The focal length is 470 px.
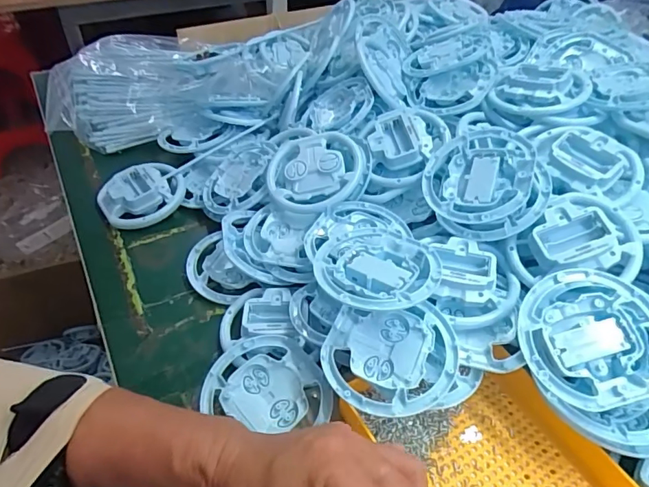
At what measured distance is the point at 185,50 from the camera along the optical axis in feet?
2.44

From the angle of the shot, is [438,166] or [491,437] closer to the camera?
[491,437]

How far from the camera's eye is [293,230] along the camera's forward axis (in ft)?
1.61

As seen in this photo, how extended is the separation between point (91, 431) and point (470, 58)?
21.20 inches

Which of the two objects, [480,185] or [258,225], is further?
[258,225]

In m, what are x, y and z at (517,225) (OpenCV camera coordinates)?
(0.173, -0.016, 0.418)

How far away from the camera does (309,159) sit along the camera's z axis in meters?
0.51

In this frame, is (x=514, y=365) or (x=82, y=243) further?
(x=82, y=243)

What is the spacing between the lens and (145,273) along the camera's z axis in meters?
0.50

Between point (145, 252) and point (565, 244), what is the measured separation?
42.8 centimetres

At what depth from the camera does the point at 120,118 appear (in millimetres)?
672

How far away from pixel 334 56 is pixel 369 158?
22.2 cm

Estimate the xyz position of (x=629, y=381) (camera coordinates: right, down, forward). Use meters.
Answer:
(0.219, 0.099, 0.335)

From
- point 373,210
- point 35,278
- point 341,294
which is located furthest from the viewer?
point 35,278

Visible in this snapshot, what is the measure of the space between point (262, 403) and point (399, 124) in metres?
0.32

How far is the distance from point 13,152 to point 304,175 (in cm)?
182.1

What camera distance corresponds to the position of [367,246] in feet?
1.39

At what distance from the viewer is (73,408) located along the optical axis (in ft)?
0.93

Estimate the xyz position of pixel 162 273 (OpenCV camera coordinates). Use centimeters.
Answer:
(-17.5, 3.2, 50.3)

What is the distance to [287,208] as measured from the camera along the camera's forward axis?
0.50m

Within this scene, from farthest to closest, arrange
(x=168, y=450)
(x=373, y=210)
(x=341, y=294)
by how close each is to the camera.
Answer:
(x=373, y=210), (x=341, y=294), (x=168, y=450)

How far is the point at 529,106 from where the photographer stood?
1.654 ft

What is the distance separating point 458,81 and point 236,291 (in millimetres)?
365
